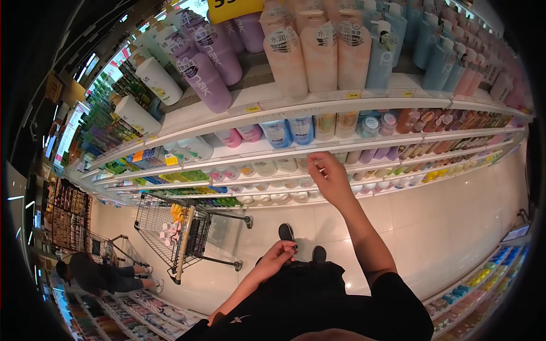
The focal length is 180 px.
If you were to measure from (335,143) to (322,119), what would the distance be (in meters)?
0.125

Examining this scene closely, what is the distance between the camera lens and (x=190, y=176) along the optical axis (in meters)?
1.061

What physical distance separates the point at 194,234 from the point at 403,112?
148.6cm

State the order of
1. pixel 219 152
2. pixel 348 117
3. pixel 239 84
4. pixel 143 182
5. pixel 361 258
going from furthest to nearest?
pixel 143 182 → pixel 219 152 → pixel 348 117 → pixel 239 84 → pixel 361 258

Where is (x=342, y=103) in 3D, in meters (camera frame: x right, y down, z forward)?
(0.183, -0.162, 0.431)

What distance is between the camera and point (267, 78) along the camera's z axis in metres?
0.525

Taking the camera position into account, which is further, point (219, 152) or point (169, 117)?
point (219, 152)

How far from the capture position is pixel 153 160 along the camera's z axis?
0.778m

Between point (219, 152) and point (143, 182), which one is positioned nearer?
point (219, 152)

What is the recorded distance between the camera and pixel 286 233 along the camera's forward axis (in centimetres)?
160.9

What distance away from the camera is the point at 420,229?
4.311ft

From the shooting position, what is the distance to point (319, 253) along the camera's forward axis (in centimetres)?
151.0

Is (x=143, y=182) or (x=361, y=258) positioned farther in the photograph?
(x=143, y=182)

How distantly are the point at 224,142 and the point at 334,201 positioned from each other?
536mm

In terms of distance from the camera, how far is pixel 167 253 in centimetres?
98.5

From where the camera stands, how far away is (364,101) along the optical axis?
40.9 centimetres

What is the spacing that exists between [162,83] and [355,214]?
72.8 centimetres

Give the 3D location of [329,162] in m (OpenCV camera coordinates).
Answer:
(0.133, -0.002, 0.412)

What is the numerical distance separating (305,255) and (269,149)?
4.276 ft

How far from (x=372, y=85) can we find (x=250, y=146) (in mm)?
550

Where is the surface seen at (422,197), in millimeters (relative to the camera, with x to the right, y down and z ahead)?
(1456, 334, 1232)

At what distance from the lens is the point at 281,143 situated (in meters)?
0.700

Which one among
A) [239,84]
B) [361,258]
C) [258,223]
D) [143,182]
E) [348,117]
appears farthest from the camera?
[258,223]
